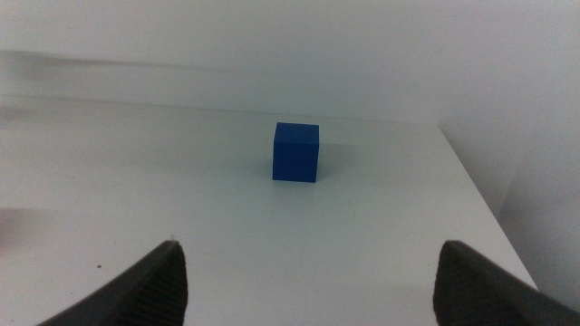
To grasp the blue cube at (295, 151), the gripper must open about 5.0cm.
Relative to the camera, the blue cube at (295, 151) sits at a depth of 45.6cm.
